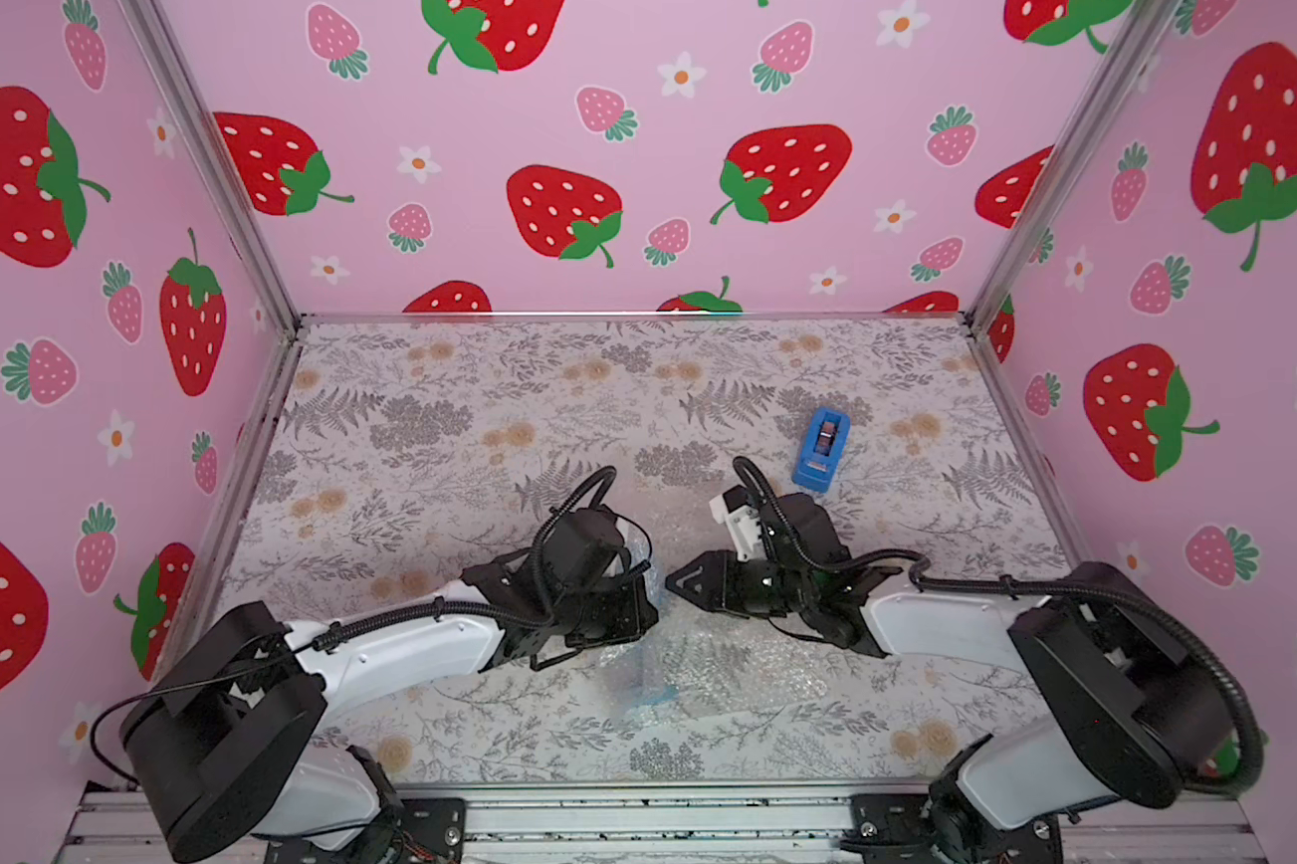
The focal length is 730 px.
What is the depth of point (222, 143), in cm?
101.3
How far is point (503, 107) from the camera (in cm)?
97.8
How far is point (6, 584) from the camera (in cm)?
68.2
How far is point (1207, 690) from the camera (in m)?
0.46
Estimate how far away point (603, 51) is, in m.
0.94
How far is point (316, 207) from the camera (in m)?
1.11
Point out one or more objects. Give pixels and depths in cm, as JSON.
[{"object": "blue plastic wine glass", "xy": [636, 679], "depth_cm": 79.4}, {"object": "aluminium base rail", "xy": [537, 861], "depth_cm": 74.5}, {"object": "blue tape dispenser", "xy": [824, 440], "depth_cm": 102.6}]
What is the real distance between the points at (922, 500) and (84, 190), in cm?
110.1
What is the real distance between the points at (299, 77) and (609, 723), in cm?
89.6
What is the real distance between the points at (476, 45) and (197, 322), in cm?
54.1
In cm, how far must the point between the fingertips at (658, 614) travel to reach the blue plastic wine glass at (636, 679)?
7.6
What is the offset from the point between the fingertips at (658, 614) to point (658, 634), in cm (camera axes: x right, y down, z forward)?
0.5, 4.1, 5.4
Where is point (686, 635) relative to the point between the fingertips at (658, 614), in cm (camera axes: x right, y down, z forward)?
3.9, 4.3, 5.5
